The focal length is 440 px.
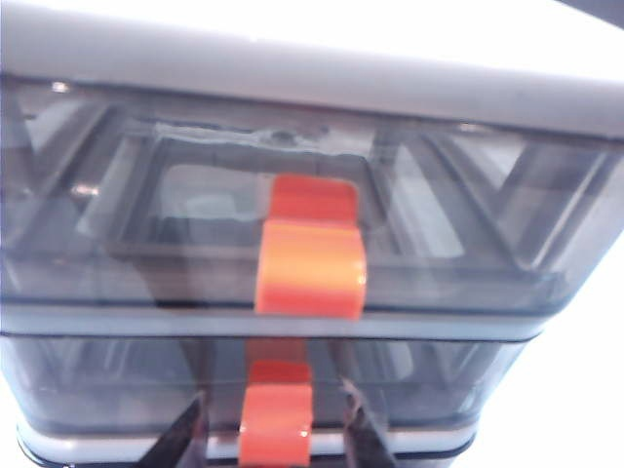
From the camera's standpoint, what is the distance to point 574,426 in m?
0.206

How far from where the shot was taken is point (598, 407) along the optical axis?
0.217 m

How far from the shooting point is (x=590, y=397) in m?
0.222

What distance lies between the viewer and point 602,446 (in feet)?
0.655

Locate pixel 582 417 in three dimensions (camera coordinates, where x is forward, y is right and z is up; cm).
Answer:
(21.1, 12.5, -8.7)

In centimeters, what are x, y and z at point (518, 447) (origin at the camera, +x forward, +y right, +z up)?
(19.3, 8.6, -9.2)

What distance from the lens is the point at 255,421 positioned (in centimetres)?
10.0

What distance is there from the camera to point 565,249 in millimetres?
117

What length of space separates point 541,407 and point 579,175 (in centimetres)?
15.1

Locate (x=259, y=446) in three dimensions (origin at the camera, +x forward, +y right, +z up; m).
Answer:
(0.098, -0.013, -0.046)

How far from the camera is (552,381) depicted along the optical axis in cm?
22.5

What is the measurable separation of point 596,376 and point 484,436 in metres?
0.083

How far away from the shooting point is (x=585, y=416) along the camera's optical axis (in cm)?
21.1

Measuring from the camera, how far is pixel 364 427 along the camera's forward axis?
8.5cm
